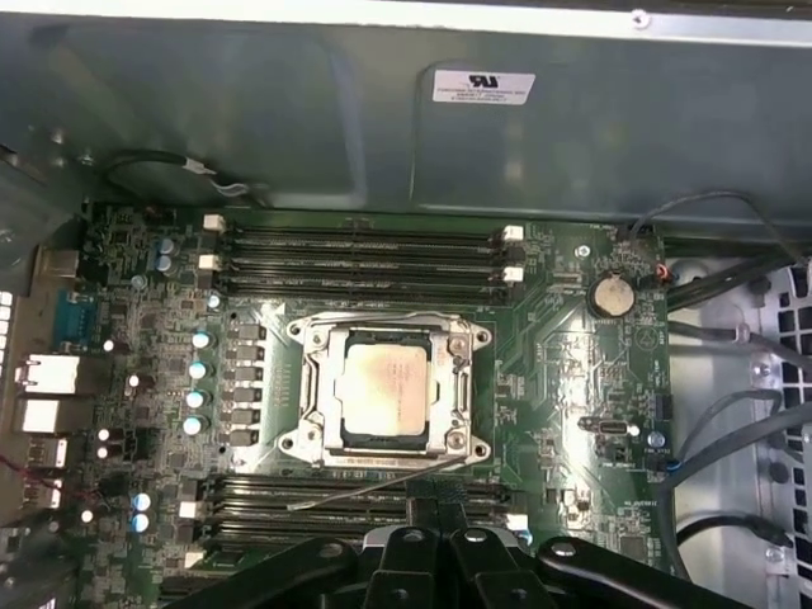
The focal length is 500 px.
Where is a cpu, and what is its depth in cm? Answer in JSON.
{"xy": [383, 382], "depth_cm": 24.6}
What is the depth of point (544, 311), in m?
0.26
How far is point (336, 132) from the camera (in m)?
0.19
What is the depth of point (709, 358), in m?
0.27
